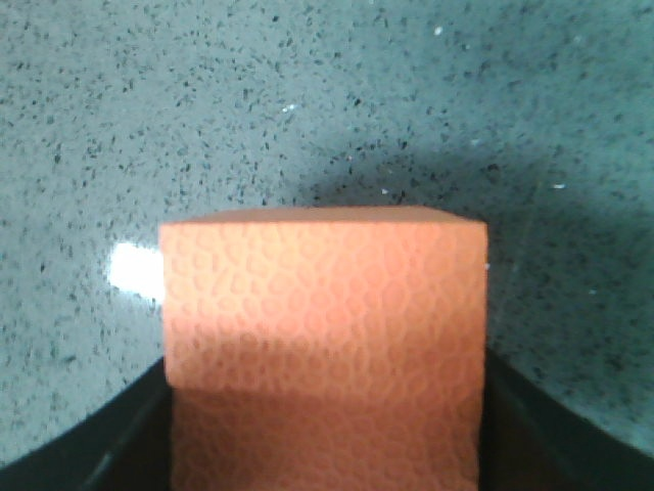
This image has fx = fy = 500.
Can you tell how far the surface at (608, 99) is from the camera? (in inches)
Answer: About 6.9 inches.
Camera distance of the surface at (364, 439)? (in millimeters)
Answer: About 93 millimeters.
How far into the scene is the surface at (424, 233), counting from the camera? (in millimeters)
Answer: I'd estimate 92 millimeters.
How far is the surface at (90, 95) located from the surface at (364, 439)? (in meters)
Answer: Roughly 0.167 meters.
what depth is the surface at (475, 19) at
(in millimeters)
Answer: That's 179 millimeters.
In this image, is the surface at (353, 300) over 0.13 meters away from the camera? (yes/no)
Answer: No.
